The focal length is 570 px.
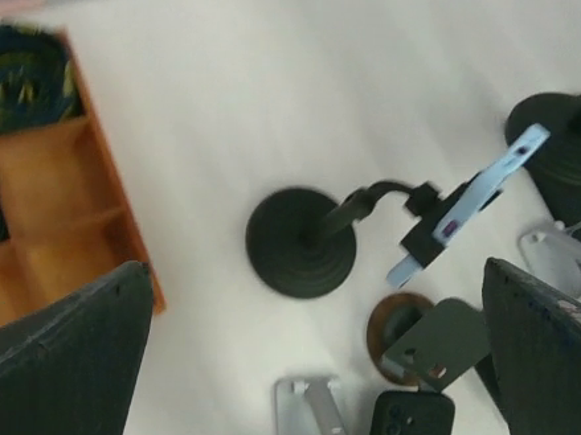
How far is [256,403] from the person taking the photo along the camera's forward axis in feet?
1.687

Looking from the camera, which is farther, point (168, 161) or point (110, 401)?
point (168, 161)

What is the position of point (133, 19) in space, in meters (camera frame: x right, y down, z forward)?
(-0.157, -0.199, 0.575)

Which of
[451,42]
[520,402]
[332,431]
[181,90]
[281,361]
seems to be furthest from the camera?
[451,42]

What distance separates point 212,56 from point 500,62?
377 millimetres

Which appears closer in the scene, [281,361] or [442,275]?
[281,361]

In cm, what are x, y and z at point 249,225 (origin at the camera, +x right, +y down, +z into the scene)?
(-3.8, 0.7, 55.1)

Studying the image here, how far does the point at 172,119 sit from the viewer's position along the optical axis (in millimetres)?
560

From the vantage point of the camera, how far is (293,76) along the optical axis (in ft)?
2.021

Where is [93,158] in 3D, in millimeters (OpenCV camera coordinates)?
(-175, -53, 518)

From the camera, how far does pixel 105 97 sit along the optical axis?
54.5cm

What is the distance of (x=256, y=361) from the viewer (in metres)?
0.524

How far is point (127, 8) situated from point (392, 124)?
305 mm

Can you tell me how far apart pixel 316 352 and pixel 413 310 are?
10.9cm

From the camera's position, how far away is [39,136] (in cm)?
47.6

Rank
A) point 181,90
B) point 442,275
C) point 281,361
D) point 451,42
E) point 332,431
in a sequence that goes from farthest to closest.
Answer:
point 451,42
point 442,275
point 181,90
point 281,361
point 332,431

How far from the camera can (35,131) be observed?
468mm

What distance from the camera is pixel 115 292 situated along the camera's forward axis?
0.125m

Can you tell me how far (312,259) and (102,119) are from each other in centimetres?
23.7

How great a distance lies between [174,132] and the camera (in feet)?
1.827

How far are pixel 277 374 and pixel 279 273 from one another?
92 millimetres

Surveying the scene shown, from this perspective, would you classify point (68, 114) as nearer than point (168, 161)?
Yes
